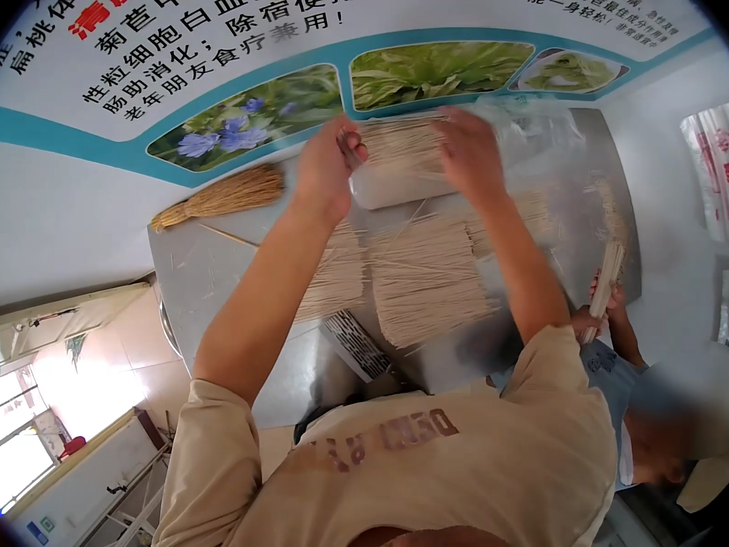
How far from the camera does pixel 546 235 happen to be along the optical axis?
0.666 m

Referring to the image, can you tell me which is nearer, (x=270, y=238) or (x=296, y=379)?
(x=270, y=238)

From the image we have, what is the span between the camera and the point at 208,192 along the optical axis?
60.8 cm

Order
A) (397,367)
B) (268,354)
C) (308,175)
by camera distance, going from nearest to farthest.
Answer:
(308,175), (268,354), (397,367)

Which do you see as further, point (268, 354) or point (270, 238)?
point (268, 354)

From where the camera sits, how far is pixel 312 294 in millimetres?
679

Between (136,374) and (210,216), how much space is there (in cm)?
180.6

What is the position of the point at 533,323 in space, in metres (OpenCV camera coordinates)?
(0.263, 0.077, 0.376)

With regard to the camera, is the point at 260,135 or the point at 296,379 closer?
the point at 260,135

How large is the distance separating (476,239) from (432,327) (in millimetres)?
242

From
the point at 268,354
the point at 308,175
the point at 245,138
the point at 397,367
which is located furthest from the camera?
the point at 397,367

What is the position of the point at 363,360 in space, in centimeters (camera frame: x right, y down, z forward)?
(-0.3, 21.4, 67.3)

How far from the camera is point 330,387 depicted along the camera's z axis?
0.758 meters

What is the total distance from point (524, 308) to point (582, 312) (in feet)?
1.112

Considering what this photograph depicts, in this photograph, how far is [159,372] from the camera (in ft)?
5.298

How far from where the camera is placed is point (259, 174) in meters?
0.591

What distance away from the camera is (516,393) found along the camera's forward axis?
0.285 meters

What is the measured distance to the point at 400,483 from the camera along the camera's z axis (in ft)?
0.687

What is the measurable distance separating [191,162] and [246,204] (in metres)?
0.192

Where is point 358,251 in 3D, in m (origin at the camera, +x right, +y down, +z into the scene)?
(-0.013, -0.052, 0.653)

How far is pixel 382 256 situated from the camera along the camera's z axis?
65.3 cm

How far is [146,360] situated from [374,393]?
6.217 ft

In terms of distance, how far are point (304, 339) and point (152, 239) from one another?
55.8cm
